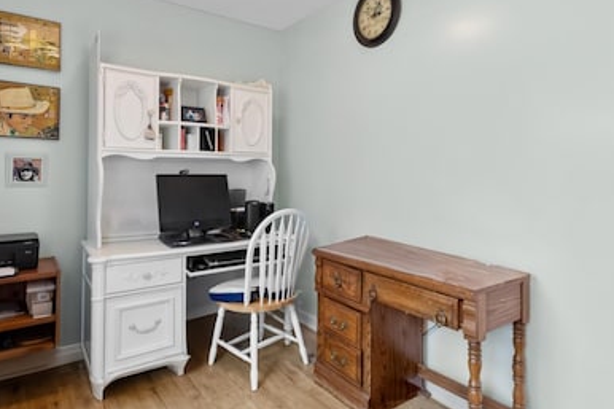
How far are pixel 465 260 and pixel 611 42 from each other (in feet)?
3.80

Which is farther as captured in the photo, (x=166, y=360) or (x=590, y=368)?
(x=166, y=360)

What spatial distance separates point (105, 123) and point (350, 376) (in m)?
2.06

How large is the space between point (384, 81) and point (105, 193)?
2.05m

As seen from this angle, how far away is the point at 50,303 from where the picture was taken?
223cm

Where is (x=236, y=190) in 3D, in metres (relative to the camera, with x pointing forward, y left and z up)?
(3.25, 0.60, 0.14)

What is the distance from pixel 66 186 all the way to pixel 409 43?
2413mm

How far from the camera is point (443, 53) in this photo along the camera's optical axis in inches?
85.5

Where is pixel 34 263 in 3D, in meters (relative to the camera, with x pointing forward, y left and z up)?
(2.19, 1.54, -0.32)

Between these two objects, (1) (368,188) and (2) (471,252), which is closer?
(2) (471,252)

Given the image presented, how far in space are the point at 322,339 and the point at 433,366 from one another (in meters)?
0.66

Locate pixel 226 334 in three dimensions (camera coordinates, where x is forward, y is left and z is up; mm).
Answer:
(3084, 623, -976)

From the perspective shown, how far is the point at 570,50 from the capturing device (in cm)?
169

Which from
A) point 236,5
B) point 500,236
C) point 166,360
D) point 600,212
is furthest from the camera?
point 236,5

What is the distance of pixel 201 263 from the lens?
2.60 metres

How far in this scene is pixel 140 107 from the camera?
8.01ft

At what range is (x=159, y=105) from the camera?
8.47 ft

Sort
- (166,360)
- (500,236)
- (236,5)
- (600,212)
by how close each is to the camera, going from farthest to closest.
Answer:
(236,5), (166,360), (500,236), (600,212)

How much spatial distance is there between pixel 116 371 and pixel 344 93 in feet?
7.50

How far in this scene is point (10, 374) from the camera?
241cm

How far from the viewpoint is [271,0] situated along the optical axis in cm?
285

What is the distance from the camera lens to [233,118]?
2868mm

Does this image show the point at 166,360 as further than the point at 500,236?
Yes
